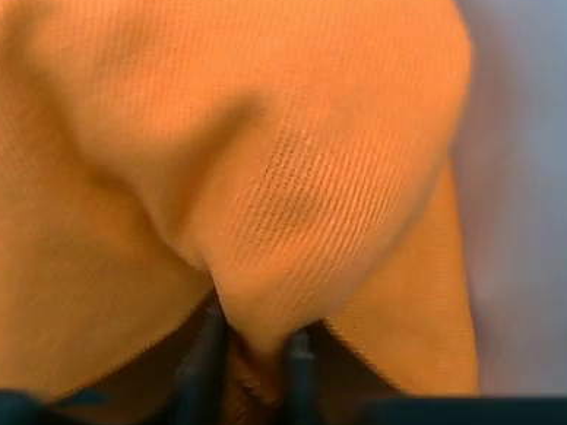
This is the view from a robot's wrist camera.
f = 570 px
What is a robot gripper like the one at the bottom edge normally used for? It is normally used for grasping and moving objects.
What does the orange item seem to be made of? Ribbed or knitted fabric
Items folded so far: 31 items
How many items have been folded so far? 31 items
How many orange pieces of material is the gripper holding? It appears to be holding one orange piece.
how far away is the spot at pixel column 209, row 250 from the camera in this shot
Give it in inches. No need to be exact. Reply in plain English. The camera is separated from the spot at pixel column 209, row 250 by 5 inches.
